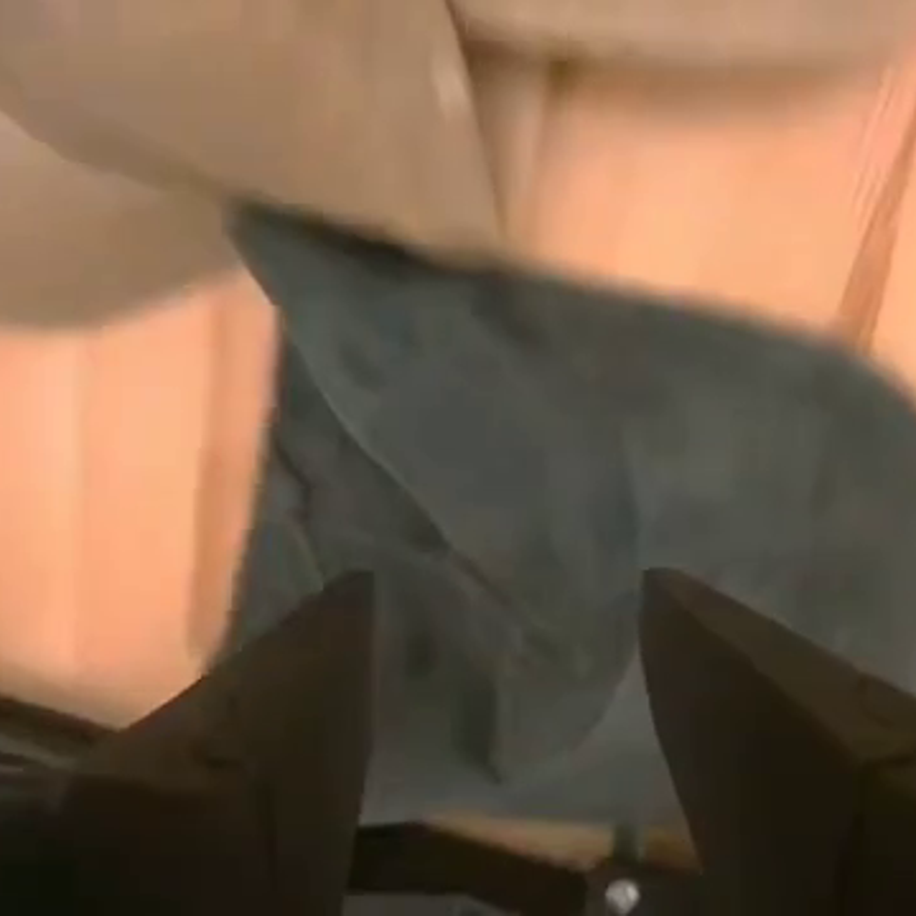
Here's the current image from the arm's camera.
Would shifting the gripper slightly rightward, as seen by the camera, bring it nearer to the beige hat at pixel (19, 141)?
no

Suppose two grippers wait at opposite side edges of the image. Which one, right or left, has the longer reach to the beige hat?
right

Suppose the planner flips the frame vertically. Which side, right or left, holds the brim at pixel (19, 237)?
left

